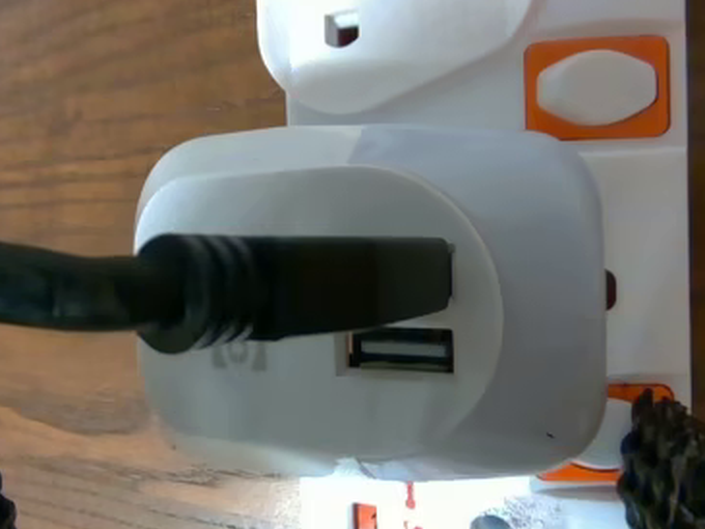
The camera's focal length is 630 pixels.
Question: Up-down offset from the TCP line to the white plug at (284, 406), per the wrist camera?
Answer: 0.7 in up

